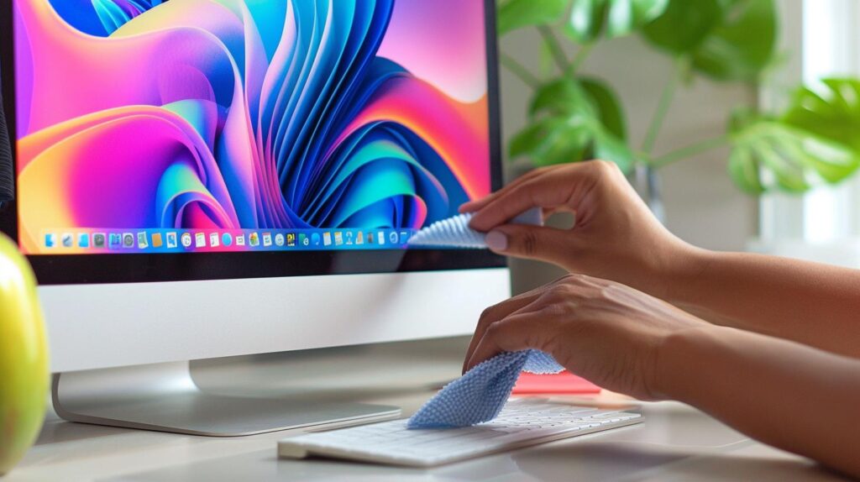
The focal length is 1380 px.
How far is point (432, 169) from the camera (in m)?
1.25
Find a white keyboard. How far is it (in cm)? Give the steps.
Position in the image: (456, 440)
Endpoints: (278, 453), (639, 416)
Span in pixels = sqrt((639 - 278)^2 + (453 - 416)^2) = 363 px
Real span ≈ 24.1 cm
Distance from the camera = focal length * real span / span in pixels = 1380 * 24.1 / 363 = 91.6 cm
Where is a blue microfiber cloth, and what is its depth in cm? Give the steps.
Position in the image: (480, 391)
Endpoints: (408, 427), (547, 355)
Span in pixels = sqrt((547 - 408)^2 + (427 - 355)^2) = 157 px
Real span ≈ 10.8 cm
Distance from the camera = focal length * real span / span in pixels = 1380 * 10.8 / 157 = 94.9 cm
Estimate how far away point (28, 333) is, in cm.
80.3
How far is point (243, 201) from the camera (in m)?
1.06
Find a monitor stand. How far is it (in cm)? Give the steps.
Position in the image: (191, 403)
Endpoints: (51, 393), (397, 416)
Span in pixels = sqrt((397 - 51)^2 + (416 - 393)^2) = 347 px
Real span ≈ 28.0 cm
Distance from the camera = focal length * real span / span in pixels = 1380 * 28.0 / 347 = 111.4 cm
